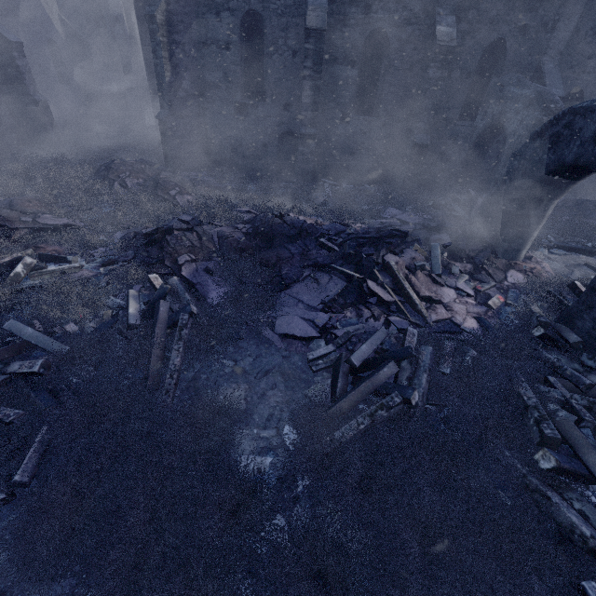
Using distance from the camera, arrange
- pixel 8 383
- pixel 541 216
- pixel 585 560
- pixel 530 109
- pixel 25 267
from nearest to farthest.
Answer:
pixel 585 560, pixel 8 383, pixel 25 267, pixel 541 216, pixel 530 109

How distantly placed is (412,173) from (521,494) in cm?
1113

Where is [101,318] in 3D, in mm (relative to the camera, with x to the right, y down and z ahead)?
(-3658, 389, 5535)

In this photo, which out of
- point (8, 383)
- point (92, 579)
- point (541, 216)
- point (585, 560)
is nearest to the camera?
point (92, 579)

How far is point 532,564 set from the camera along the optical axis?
10.3 ft

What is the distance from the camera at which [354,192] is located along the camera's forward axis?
474 inches

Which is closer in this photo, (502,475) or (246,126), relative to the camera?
(502,475)

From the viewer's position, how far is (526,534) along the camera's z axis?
327 centimetres

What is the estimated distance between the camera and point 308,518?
3.11 m

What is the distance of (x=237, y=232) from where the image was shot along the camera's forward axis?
7.82m

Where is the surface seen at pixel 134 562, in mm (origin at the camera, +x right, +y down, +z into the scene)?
(-1548, 2509, 2822)

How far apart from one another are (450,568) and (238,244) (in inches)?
268

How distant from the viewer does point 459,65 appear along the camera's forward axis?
10.9 m

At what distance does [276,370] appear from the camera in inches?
196

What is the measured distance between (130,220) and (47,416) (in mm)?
5987

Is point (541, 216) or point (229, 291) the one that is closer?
point (229, 291)

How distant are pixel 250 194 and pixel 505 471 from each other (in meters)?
9.78

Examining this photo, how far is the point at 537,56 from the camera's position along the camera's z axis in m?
10.8

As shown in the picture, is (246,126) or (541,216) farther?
(246,126)

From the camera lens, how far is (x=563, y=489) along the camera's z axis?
365 centimetres

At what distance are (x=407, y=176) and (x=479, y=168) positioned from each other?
148 inches

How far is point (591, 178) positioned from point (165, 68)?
61.0 ft

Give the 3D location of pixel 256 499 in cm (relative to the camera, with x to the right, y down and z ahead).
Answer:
(-47, 230, 340)
